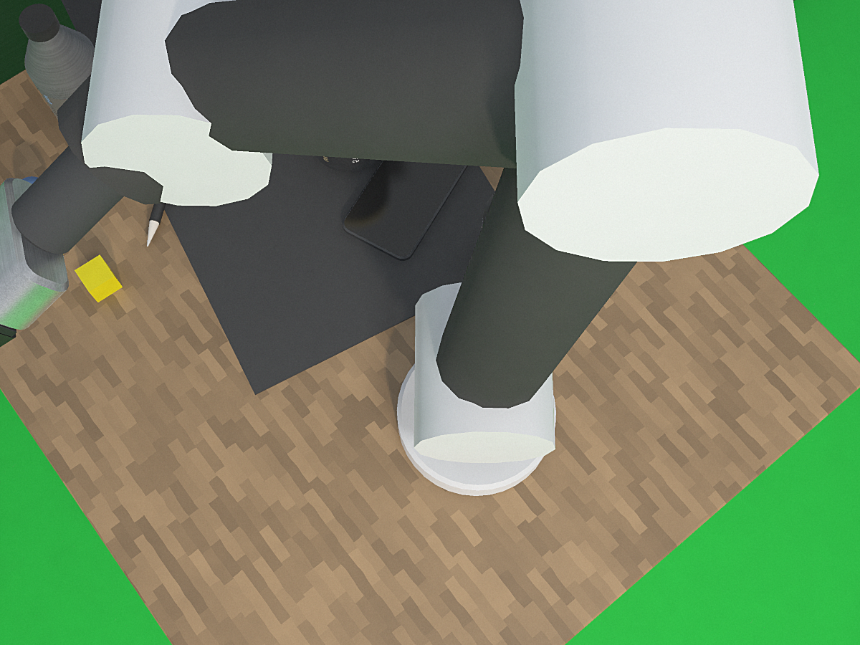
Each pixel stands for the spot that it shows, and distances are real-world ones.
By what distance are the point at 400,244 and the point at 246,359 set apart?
0.609 feet

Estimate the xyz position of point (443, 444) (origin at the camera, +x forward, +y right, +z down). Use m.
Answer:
(0.744, 0.010, 0.093)

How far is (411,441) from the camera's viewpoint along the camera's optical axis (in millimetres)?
865

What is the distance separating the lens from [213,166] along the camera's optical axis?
577 mm

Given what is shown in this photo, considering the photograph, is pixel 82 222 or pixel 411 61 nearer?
pixel 411 61

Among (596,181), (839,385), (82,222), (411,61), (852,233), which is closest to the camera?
(596,181)

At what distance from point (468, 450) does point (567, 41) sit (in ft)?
1.512

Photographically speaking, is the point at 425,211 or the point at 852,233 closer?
the point at 425,211

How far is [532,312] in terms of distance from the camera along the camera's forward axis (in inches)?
20.93

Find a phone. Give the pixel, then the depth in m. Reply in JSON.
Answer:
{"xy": [400, 205], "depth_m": 0.972}

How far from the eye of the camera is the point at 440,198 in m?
0.975

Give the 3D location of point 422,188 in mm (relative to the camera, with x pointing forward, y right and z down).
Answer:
(978, -8, -134)

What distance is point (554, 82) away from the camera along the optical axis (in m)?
0.349

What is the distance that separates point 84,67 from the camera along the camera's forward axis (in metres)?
0.875

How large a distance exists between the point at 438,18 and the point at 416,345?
398mm

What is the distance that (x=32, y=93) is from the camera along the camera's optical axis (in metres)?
1.026

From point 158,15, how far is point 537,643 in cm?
58.9

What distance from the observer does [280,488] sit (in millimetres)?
884
